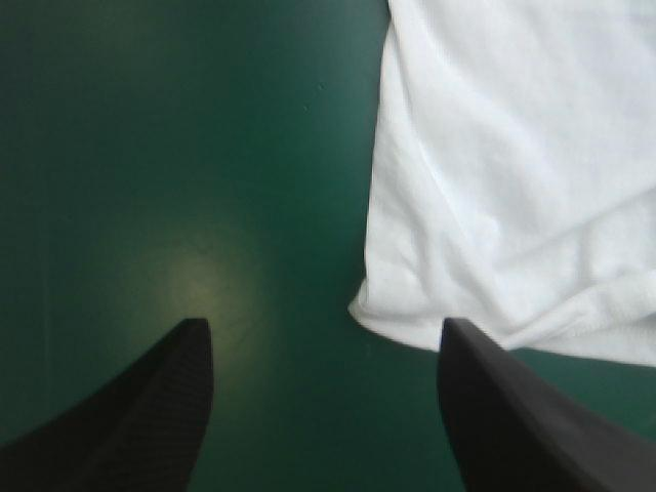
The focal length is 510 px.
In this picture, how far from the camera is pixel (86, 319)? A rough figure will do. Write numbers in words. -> twenty-nine centimetres
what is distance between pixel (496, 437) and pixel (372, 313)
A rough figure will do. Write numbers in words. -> eighteen centimetres
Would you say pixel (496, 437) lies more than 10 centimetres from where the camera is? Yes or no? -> no
